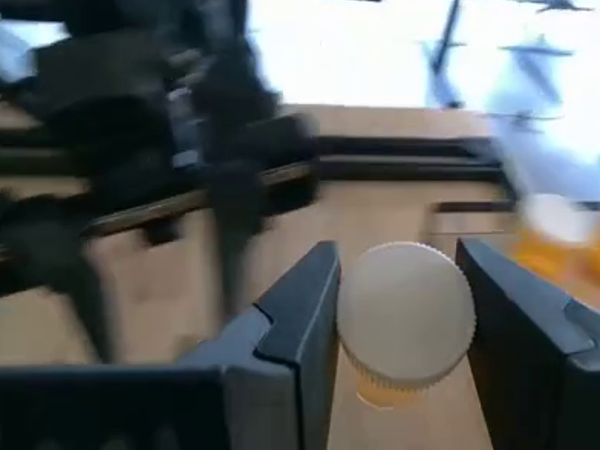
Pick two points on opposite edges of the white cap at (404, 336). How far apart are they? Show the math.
True size ~ 2.5 cm
Endpoints: (401, 387), (410, 244)
Size in pixels = sqrt((410 - 401)**2 + (387 - 244)**2) = 143 px
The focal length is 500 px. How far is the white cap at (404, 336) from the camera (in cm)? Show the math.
Distance = focal length * true size / size in pixels = 500 * 2.5 / 143 = 8.7 cm
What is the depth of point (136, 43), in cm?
19.6
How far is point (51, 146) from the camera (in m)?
0.606
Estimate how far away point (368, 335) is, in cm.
8.4
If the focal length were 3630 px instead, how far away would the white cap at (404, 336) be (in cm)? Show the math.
Distance = focal length * true size / size in pixels = 3630 * 2.5 / 143 = 63.5 cm
